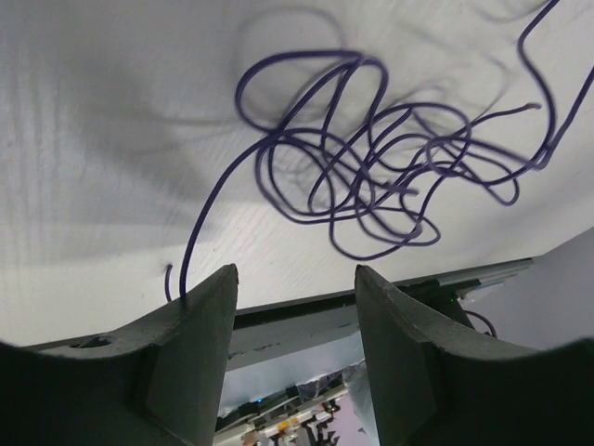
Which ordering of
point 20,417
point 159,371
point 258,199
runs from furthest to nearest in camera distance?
point 258,199
point 159,371
point 20,417

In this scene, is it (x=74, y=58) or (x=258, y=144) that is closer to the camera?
(x=74, y=58)

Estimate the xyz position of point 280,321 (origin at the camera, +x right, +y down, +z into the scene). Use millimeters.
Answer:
(-16, 78, 311)

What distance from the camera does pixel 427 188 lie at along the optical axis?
0.637 ft

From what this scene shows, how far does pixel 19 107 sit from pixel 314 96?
71 millimetres

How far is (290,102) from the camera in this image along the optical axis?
0.344 ft

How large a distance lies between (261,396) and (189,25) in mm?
845

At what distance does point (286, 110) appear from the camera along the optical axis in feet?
0.35

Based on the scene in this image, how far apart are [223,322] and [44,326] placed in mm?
103

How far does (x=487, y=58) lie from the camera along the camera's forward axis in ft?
0.40

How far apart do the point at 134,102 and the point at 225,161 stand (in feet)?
0.12

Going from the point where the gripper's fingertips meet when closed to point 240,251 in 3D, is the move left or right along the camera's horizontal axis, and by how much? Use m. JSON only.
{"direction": "left", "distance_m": 0.026}

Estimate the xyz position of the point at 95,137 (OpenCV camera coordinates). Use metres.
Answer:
(-0.051, -0.023, 0.090)

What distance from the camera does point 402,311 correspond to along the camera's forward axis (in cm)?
9.3

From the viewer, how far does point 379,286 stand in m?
0.11

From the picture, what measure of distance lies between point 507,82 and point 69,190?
0.506ft

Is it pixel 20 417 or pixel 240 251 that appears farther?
pixel 240 251

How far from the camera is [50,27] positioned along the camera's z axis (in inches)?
2.61

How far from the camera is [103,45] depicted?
7.2 cm

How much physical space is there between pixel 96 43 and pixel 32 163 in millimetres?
38

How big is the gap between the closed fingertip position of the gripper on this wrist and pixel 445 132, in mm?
85

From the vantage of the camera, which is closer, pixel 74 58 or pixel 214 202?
pixel 74 58

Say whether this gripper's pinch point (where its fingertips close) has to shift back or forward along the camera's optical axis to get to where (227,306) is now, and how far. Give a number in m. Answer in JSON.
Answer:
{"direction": "back", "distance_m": 0.019}

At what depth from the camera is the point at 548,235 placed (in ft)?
1.57

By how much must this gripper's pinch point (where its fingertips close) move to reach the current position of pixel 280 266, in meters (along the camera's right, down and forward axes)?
(-0.009, 0.004, 0.062)

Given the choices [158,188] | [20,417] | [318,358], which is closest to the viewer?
[20,417]

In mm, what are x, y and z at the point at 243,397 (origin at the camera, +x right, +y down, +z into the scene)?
(-108, 325, 701)
